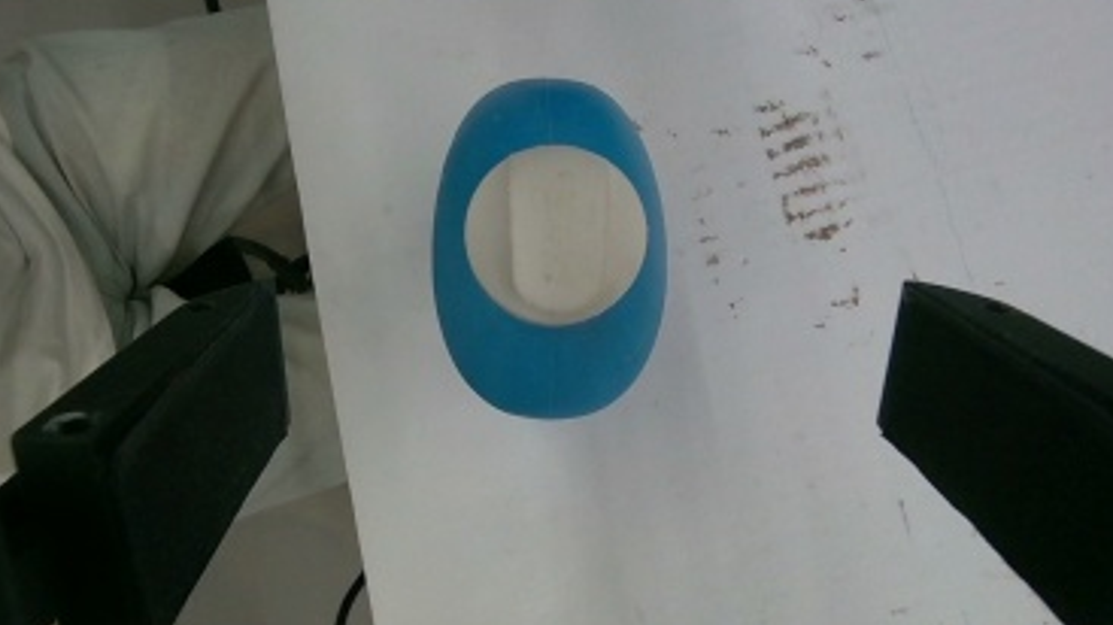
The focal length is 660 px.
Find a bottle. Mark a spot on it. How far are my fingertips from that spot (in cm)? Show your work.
Where the fingertips would meet: pixel (572, 307), depth ≈ 11.2 cm
Bottle: pixel (553, 250), depth ≈ 10.9 cm
Ahead = object depth - fingertip depth = 10.9 - 11.2 = -0.3 cm
Right of the fingertips ≈ -0.3 cm
Down from the fingertips ≈ -1.0 cm
Total distance = √(ahead² + right² + down²) = √((-0.3)² + (-0.3)² + (-1.0)²) = 1.1 cm
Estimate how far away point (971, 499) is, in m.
0.08
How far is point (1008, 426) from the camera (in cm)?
7.4
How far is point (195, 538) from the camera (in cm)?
7.2
